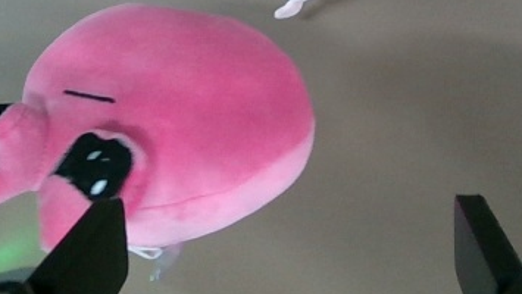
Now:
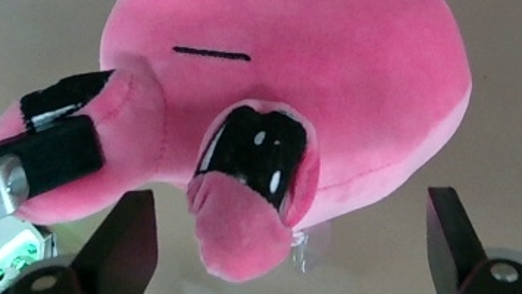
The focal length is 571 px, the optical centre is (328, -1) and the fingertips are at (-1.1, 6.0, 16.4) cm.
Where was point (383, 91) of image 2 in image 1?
[213, 134]
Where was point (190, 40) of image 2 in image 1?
[76, 85]
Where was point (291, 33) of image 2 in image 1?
[148, 84]
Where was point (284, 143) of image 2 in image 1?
[113, 161]
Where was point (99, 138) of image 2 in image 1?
out of view
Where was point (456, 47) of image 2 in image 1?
[296, 106]
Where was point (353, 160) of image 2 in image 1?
[184, 186]
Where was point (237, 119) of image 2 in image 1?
[81, 141]
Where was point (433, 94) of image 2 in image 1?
[262, 141]
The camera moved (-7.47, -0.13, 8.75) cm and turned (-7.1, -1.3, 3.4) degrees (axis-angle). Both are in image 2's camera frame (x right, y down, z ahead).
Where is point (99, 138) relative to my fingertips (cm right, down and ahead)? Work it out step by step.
In image 1: out of view, so can't triangulate
Depth: about 24.0 cm
Right of the camera = (x - centre x) * depth / focal length = (99 - 328) * 24.0 / 571 = -9.6 cm
Down from the camera = (y - centre y) * depth / focal length = (138 - (-1)) * 24.0 / 571 = 5.8 cm
Offset = (right, down, depth) - fingertips = (-9.6, 5.8, 24.0) - (-1.1, 6.0, 16.4) = (-8.5, -0.2, 7.6) cm
Between the fingers? no
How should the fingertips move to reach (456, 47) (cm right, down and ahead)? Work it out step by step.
In image 1: (296, 106)
Lens distortion: small
With the camera's turn undone = (296, 106) rotated by (7.1, 1.3, -3.4) degrees = (314, 35)
Parallax in x = 314 - 456 = -142 px
Pixels from centre = 314 - 328 = -14 px
Depth = (focal length * move right - pixels from centre * move ahead) / parallax = (571 * (-7.47) - (-14) * 8.75) / (-142) = (-4265.37 - (-122.5)) / (-142) = -4142.87 / (-142) = 29.2 cm
Right of the camera = (x - centre x) * depth / focal length = (456 - 328) * 29.2 / 571 = 6.5 cm
Down from the camera = (y - centre y) * depth / focal length = (47 - (-1)) * 29.2 / 571 = 2.5 cm
Offset = (right, down, depth) - fingertips = (6.5, 2.5, 29.2) - (-1.1, 6.0, 16.4) = (7.6, -3.5, 12.8) cm
Between the fingers? no
